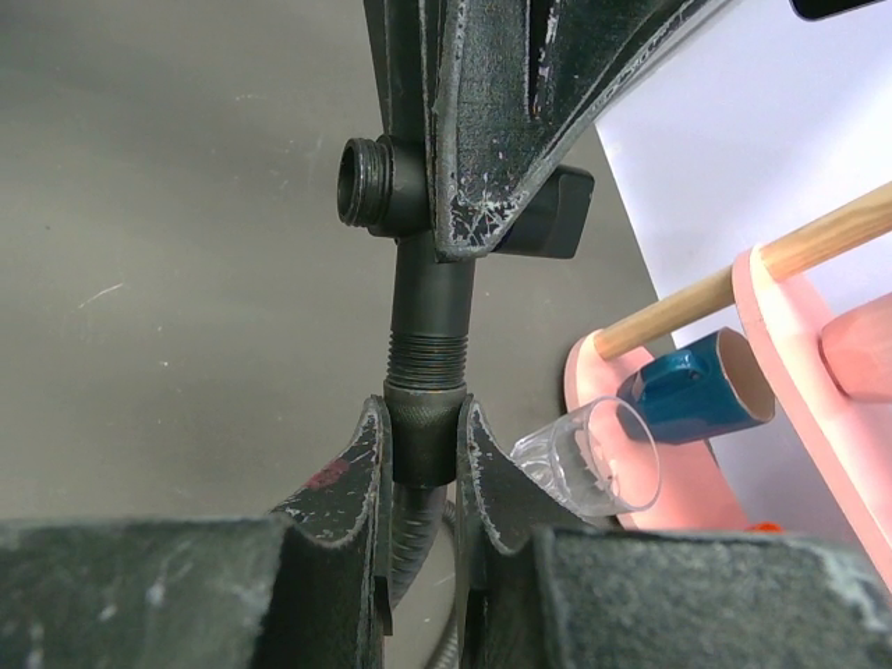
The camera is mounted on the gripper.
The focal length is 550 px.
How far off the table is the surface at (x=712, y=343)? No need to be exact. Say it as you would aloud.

fourteen centimetres

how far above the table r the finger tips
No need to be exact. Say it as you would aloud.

twenty centimetres

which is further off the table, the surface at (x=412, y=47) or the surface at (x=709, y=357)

the surface at (x=412, y=47)

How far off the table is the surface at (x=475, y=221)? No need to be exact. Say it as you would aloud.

twenty-four centimetres

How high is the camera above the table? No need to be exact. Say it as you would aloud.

thirty-one centimetres

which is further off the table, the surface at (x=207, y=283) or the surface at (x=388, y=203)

the surface at (x=388, y=203)

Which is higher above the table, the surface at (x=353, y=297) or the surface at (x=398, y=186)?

the surface at (x=398, y=186)

